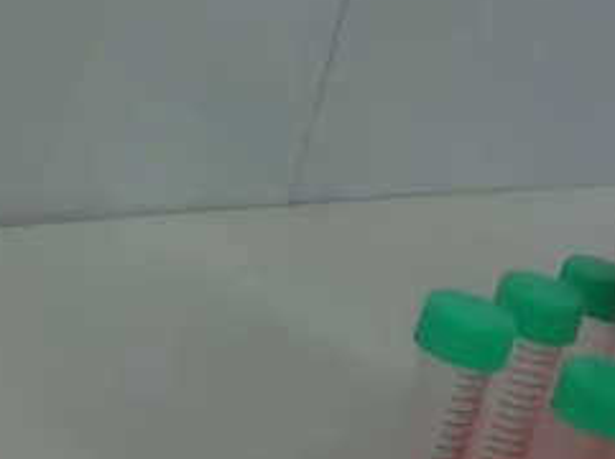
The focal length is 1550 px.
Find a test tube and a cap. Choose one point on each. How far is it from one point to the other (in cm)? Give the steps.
Test tube: pixel (603, 404), depth ≈ 31.4 cm
Cap: pixel (463, 327), depth ≈ 34.6 cm
Gap in the image plane ≈ 2.4 cm
Depth gap = 34.6 - 31.4 = 3.2 cm
Straight-line distance = √(gap in the image plane² + depth gap²) = √(2.4² + 3.2²) = 4.0 cm
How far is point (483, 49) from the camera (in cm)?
84.4
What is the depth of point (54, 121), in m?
0.67
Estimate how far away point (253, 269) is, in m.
0.70
